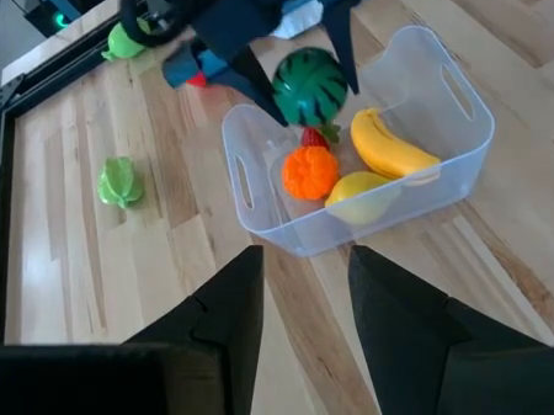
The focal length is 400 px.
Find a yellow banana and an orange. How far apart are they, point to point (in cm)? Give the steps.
Yellow banana: pixel (388, 147), depth: about 33.4 cm
Orange: pixel (310, 171), depth: about 36.2 cm
Gap across the image: about 6.6 cm
Depth gap = 36.2 - 33.4 = 2.8 cm
Distance = sqrt(gap across the image^2 + depth gap^2) = sqrt(6.6^2 + 2.8^2) = 7.2 cm
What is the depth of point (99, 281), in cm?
43.8
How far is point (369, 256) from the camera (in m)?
0.098
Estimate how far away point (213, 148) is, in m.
0.463
